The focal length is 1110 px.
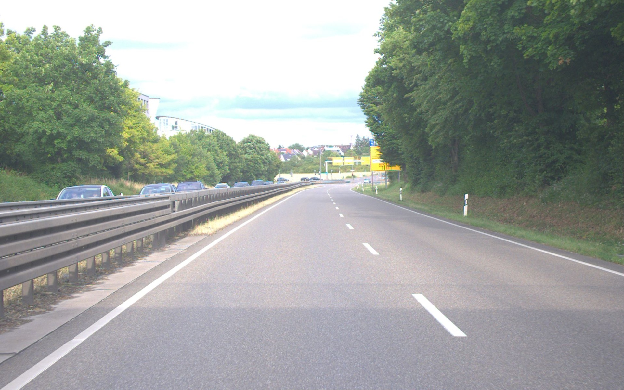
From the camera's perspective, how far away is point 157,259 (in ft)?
68.9

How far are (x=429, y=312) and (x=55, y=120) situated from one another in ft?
205

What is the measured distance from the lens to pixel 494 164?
214 ft

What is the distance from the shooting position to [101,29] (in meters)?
75.5

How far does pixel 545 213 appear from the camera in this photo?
44370mm

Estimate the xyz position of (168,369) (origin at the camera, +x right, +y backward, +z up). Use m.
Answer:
(-1.12, -8.82, -1.40)

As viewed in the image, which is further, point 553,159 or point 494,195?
point 494,195

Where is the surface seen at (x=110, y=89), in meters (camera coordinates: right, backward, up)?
(-13.51, -75.32, 6.80)

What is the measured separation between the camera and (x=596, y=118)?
4044 cm

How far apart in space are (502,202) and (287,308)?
4384 cm

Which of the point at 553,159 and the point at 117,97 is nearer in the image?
the point at 553,159

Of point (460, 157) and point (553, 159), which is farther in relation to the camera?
point (460, 157)

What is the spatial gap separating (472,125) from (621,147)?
102 feet

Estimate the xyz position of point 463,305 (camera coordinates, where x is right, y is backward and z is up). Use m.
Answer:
(1.85, -13.40, -1.36)

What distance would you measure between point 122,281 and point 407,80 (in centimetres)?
6408

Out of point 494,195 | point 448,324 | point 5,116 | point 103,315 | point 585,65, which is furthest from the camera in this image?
point 5,116

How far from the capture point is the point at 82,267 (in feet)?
51.0

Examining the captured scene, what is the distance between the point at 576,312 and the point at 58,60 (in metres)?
67.2

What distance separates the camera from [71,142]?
73180 millimetres

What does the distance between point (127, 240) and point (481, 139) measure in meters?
50.9

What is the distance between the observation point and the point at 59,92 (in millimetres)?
74595

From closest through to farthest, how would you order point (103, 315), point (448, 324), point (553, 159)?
point (448, 324)
point (103, 315)
point (553, 159)

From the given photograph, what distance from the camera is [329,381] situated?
8.36 m
